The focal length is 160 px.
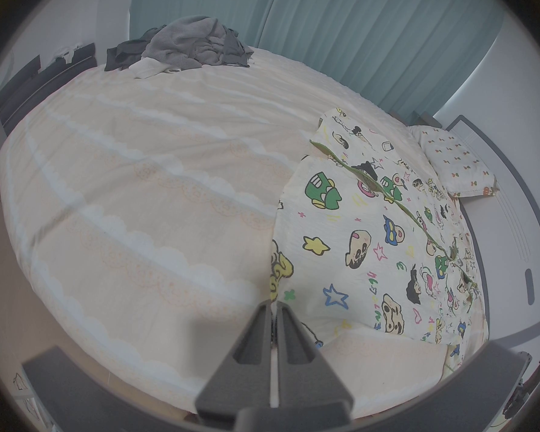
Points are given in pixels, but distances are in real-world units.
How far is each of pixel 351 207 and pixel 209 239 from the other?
0.157 m

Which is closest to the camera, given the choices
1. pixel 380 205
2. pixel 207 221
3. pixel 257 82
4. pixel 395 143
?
pixel 207 221

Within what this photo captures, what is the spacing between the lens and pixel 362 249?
5.81 inches

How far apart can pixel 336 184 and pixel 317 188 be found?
0.031 metres

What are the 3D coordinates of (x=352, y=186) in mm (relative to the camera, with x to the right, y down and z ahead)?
(107, -39, 189)

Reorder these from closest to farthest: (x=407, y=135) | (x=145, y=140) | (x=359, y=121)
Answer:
(x=145, y=140) → (x=359, y=121) → (x=407, y=135)

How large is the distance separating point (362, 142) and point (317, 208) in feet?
0.751

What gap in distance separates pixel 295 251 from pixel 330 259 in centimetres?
3.2

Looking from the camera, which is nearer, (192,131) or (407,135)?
(192,131)

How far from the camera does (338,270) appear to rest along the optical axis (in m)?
0.121

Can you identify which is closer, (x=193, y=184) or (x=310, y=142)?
(x=193, y=184)

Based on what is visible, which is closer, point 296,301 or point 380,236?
point 296,301

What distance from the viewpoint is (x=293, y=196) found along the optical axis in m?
0.159

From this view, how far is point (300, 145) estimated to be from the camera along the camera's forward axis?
0.210 meters

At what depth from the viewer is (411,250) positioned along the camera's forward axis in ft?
0.578

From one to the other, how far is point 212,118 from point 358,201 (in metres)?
0.225

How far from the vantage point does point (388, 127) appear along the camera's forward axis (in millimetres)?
544

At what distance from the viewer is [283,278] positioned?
4.28 inches

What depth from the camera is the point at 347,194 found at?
0.591 ft

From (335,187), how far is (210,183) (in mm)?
138

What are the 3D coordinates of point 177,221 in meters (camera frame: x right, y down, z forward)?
(-0.074, 0.004, 0.115)

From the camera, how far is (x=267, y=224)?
0.138m

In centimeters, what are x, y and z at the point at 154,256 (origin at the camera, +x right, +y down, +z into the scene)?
(-8.4, 2.9, 9.7)
